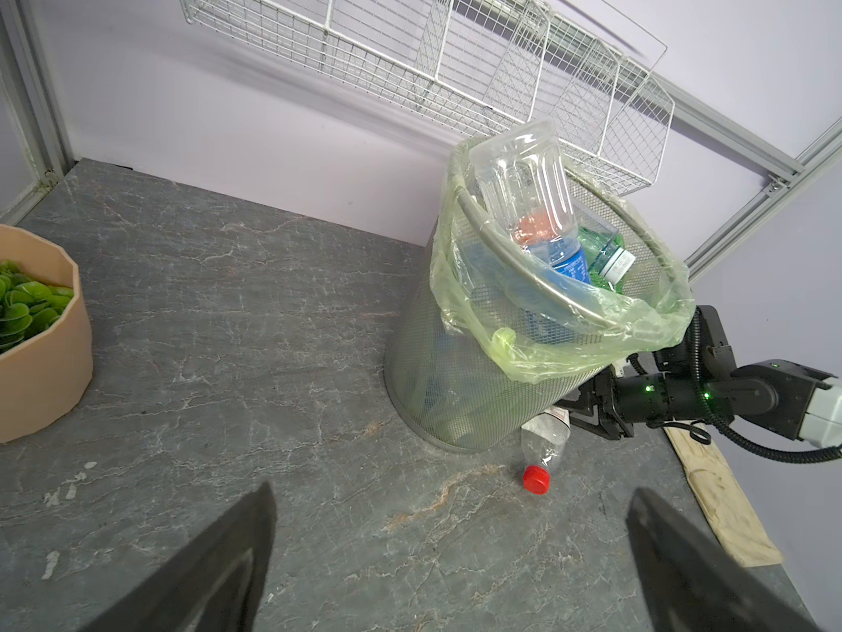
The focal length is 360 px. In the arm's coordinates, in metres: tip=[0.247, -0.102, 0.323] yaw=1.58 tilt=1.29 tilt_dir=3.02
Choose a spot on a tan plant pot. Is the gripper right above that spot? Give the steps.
Tan plant pot: pixel (51, 361)
Spot straight below the gripper: below the picture
Error right in the picture ≈ -0.220 m
Error up in the picture ≈ 0.139 m
Picture right, in the arm's axes = (cos(yaw), sin(yaw)) = (cos(1.58), sin(1.58)) = (-0.009, 1.000)
Picture up, in the arm's axes = (-sin(yaw), cos(yaw)) = (-1.000, -0.009)
Move = error right · picture right + error up · picture up = -0.220 · (-0.009, 1.000) + 0.139 · (-1.000, -0.009) = (-0.137, -0.221) m
Goal = tip + move = (0.247, -0.102) + (-0.137, -0.221) = (0.110, -0.323) m
Length of the move = √((-0.137)² + (-0.221)²) = 0.260 m
Lined up (within 0.02 m)? 0.260 ≥ 0.02, so no
